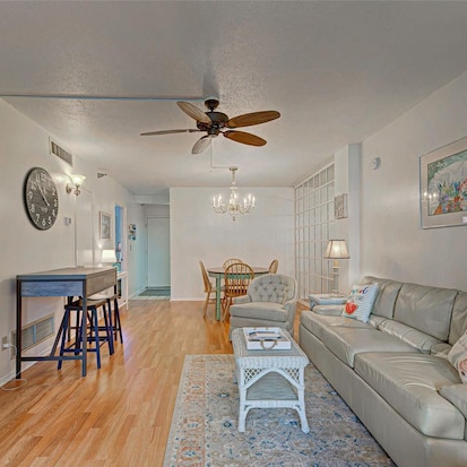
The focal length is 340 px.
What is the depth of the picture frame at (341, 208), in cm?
480.9
